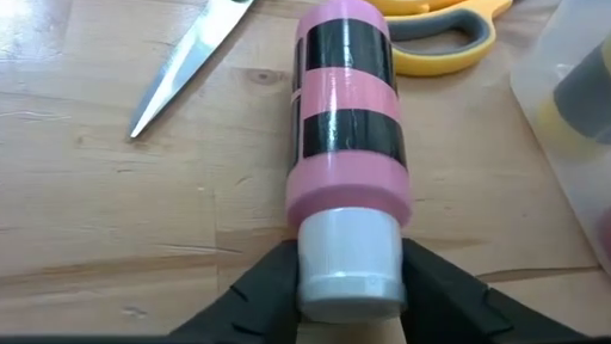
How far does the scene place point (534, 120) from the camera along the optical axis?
0.170 meters

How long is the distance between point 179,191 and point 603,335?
0.479 feet

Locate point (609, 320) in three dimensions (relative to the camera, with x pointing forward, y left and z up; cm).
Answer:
(12.8, -10.5, -5.1)

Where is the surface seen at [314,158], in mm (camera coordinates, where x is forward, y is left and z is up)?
(100, -2, 3)

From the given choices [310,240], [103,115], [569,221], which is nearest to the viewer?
[310,240]

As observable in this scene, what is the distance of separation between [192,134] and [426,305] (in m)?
0.088

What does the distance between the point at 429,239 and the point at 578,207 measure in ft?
0.236

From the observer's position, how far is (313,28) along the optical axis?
125 millimetres

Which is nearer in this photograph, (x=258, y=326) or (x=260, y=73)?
(x=258, y=326)

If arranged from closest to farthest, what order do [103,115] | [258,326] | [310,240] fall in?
[258,326], [310,240], [103,115]

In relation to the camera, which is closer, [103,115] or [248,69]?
[103,115]

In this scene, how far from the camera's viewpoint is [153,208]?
0.364ft

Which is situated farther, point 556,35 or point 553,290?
point 556,35

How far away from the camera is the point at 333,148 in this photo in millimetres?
98

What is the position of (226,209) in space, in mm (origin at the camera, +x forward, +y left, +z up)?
(116, 24, -11)

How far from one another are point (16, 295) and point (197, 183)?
0.052m

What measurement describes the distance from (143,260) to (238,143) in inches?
1.85

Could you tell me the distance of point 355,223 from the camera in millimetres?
90

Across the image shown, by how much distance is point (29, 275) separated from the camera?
9.5cm

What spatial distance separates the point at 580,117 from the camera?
149 mm

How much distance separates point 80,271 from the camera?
0.098 m

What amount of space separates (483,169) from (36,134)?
0.504 ft

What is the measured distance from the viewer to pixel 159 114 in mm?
128
